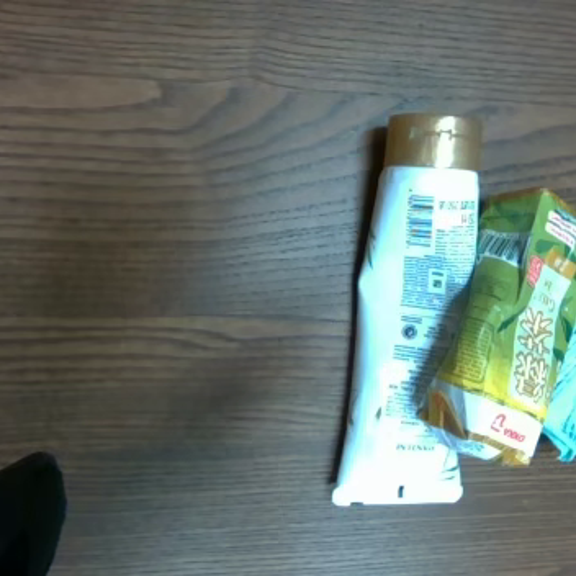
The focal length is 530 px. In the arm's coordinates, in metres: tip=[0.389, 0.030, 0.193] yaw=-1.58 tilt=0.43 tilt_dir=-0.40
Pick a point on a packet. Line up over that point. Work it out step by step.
Packet: pixel (496, 377)
Going straight down, the gripper lands at: (267, 338)
Offset right in the image ≈ 0.100 m
Offset up in the image ≈ -0.011 m
Image right, in the arm's axes = (cos(yaw), sin(yaw)) = (cos(-1.58), sin(-1.58)) = (-0.009, -1.000)
Image up, in the arm's axes = (-sin(yaw), cos(yaw)) = (1.000, -0.009)
Move = offset right × image right + offset up × image up = 0.100 × (-0.009, -1.000) + (-0.011) × (1.000, -0.009) = (-0.012, -0.100) m
Target = tip + move = (0.389, 0.030) + (-0.012, -0.100) = (0.377, -0.070) m
Distance to move = √((-0.012)² + (-0.100)²) = 0.101 m
Already lined up (within 0.02 m)? 0.101 ≥ 0.02, so no
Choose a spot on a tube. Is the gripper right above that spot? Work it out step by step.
Tube: pixel (398, 468)
Going straight down, the gripper lands at: (267, 338)
Offset right in the image ≈ 0.069 m
Offset up in the image ≈ -0.069 m
Image right, in the arm's axes = (cos(yaw), sin(yaw)) = (cos(-1.58), sin(-1.58)) = (-0.009, -1.000)
Image up, in the arm's axes = (-sin(yaw), cos(yaw)) = (1.000, -0.009)
Move = offset right × image right + offset up × image up = 0.069 × (-0.009, -1.000) + (-0.069) × (1.000, -0.009) = (-0.070, -0.068) m
Target = tip + move = (0.389, 0.030) + (-0.070, -0.068) = (0.319, -0.038) m
Distance to move = √((-0.070)² + (-0.068)²) = 0.098 m
Lined up (within 0.02 m)? 0.098 ≥ 0.02, so no
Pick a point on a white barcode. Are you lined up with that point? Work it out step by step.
White barcode: pixel (503, 246)
Going straight down, the gripper lands at: (267, 338)
Offset right in the image ≈ 0.113 m
Offset up in the image ≈ 0.049 m
Image right, in the arm's axes = (cos(yaw), sin(yaw)) = (cos(-1.58), sin(-1.58)) = (-0.009, -1.000)
Image up, in the arm's axes = (-sin(yaw), cos(yaw)) = (1.000, -0.009)
Move = offset right × image right + offset up × image up = 0.113 × (-0.009, -1.000) + 0.049 × (1.000, -0.009) = (0.048, -0.113) m
Target = tip + move = (0.389, 0.030) + (0.048, -0.113) = (0.437, -0.083) m
Distance to move = √(0.048² + (-0.113)²) = 0.123 m
Lined up (within 0.02 m)? 0.123 ≥ 0.02, so no
